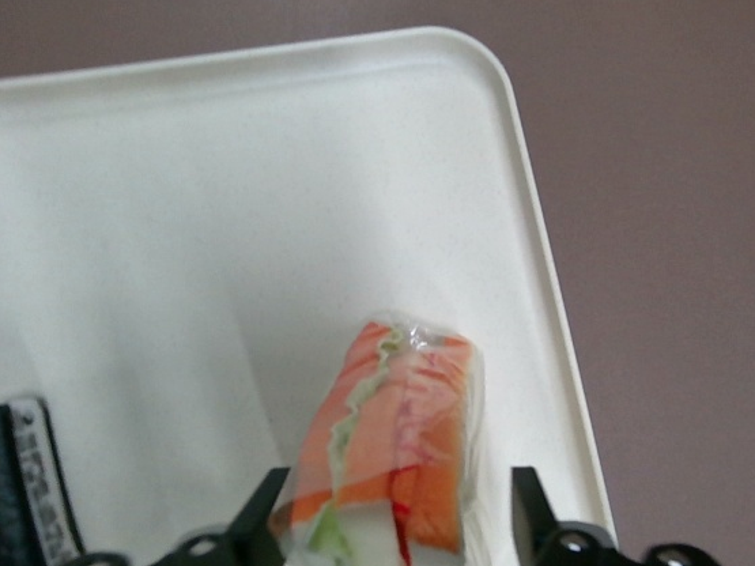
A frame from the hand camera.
the tray at (204, 182) from gripper fingertips: 6 inches.
